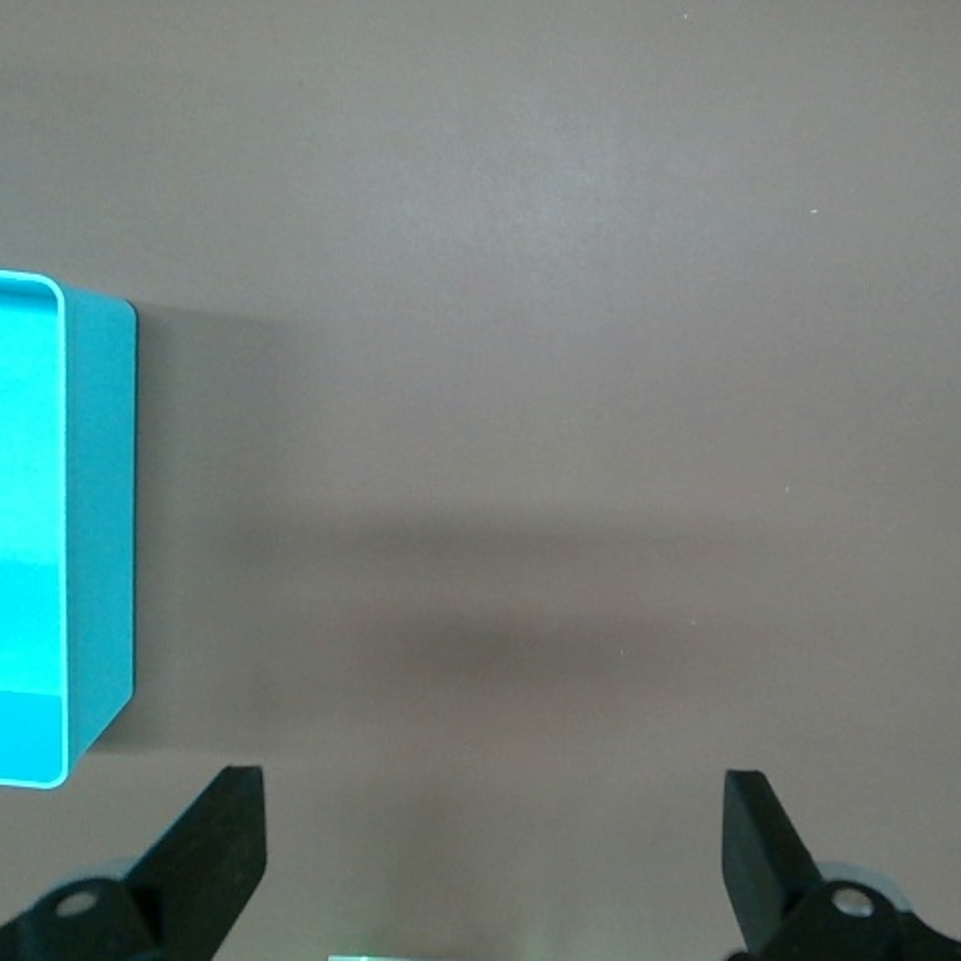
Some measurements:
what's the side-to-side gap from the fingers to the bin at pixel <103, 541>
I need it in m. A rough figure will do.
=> left by 0.28 metres
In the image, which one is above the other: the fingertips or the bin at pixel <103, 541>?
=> the bin at pixel <103, 541>
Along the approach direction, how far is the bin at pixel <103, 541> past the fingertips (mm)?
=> 347 millimetres
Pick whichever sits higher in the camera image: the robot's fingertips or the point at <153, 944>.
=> the robot's fingertips
